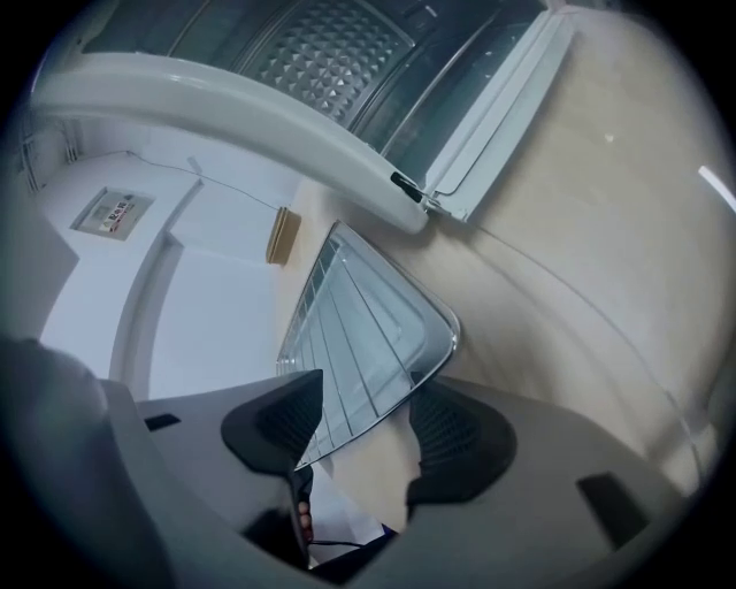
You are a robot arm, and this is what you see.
| relative depth pixel (240, 184) wrt pixel (432, 222) | 105 cm. |
| pixel (251, 359) camera distance | 89 cm. |
| distance from camera to the tray seen at (369, 328) | 17 cm. |
| distance from camera to pixel (329, 390) | 21 cm. |
| measured depth of pixel (406, 224) | 11 cm. |
| pixel (439, 329) distance from viewpoint | 11 cm. |
| sensor-to-pixel (393, 335) distance | 14 cm. |
